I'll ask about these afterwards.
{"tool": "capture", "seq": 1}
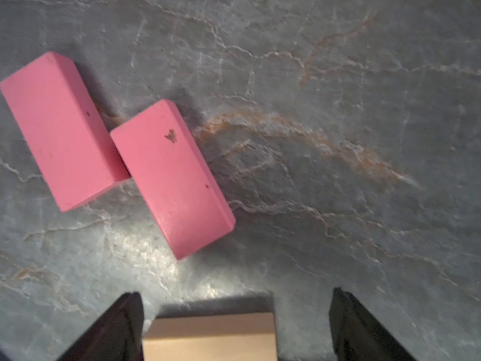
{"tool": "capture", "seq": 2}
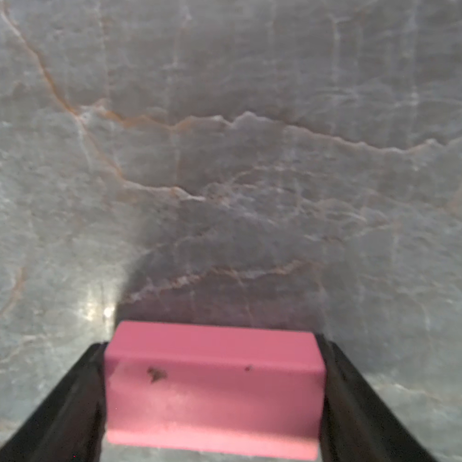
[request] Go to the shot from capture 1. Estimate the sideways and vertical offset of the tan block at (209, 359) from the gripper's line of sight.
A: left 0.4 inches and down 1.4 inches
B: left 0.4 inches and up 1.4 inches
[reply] A: left 0.4 inches and down 1.4 inches
